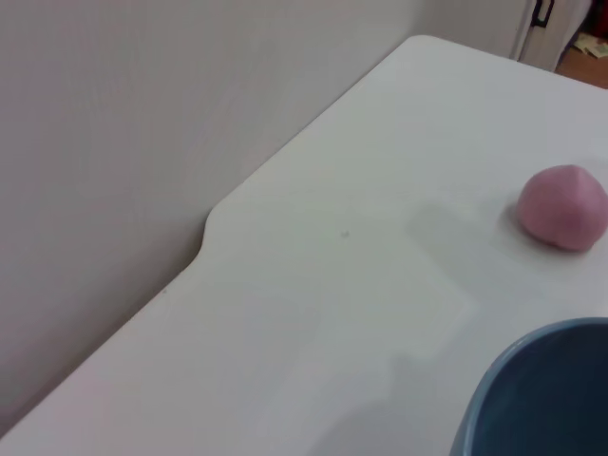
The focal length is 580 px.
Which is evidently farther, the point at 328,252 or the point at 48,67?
the point at 328,252

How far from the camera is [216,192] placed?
44.3 centimetres

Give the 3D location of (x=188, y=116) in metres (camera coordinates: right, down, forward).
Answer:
(-0.070, -0.074, 0.374)

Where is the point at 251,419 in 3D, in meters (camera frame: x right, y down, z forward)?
(-0.026, 0.107, 0.328)

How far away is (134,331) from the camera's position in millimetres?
367

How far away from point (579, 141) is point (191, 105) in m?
0.36

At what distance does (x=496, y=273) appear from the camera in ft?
1.36

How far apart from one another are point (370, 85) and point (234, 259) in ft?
0.90

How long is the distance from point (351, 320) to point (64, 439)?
181 mm

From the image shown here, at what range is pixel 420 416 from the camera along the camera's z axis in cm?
33.3

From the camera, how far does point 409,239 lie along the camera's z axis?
43.5 centimetres

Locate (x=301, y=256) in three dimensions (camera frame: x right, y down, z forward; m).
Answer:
(0.003, 0.019, 0.418)

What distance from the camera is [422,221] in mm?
450

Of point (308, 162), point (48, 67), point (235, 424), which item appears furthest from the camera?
point (308, 162)

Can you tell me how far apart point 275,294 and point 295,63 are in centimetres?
19.3

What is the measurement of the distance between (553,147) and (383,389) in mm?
307

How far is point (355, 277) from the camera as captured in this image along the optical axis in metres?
0.41

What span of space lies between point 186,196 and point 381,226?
14.9 cm

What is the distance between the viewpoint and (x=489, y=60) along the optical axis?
0.64m

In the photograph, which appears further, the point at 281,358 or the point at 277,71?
the point at 277,71

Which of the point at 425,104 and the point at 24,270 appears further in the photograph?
the point at 425,104

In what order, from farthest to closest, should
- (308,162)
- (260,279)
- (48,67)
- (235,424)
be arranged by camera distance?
(308,162) > (260,279) > (235,424) > (48,67)

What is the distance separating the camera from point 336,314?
38.2 centimetres
